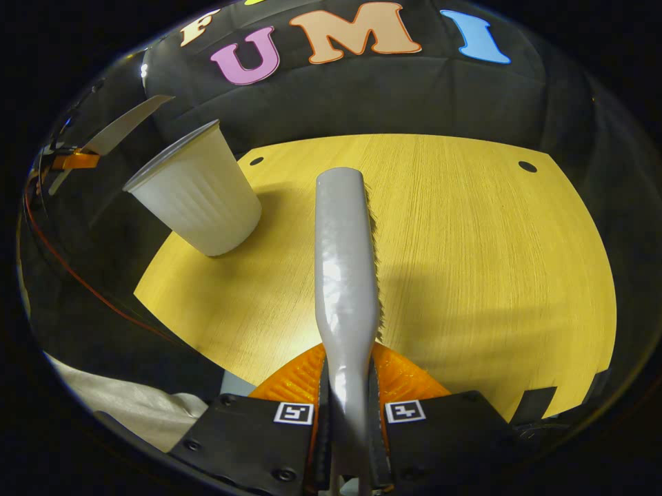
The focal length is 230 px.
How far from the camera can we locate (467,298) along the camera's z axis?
0.212 m

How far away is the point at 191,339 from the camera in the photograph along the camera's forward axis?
0.868 feet

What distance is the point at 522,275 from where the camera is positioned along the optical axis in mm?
203

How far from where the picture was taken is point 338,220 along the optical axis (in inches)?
4.88

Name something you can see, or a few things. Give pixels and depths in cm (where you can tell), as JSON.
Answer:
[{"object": "pale cloth", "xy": [132, 407]}, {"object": "dustpan", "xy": [119, 127]}, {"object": "white ribbed cup", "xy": [199, 192]}, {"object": "table", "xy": [492, 262], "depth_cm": 22.6}, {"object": "grey small broom", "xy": [344, 262], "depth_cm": 11.3}, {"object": "thin red cable", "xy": [84, 283]}]

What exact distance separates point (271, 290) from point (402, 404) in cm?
24.4

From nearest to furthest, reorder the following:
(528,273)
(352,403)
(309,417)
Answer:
(309,417), (352,403), (528,273)

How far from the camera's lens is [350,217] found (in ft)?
0.409

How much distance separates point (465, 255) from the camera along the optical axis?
0.242 meters

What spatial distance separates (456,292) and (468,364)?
9.2cm

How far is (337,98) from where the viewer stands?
39.8 centimetres

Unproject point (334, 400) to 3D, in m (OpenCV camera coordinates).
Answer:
(0.001, 0.080, 0.083)

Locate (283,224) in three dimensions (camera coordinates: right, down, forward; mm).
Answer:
(-75, -44, 351)

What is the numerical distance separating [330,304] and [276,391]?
5.6cm

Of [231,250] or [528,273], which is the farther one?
[231,250]

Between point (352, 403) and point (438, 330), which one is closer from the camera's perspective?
point (352, 403)

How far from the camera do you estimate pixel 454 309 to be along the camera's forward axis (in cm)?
20.9
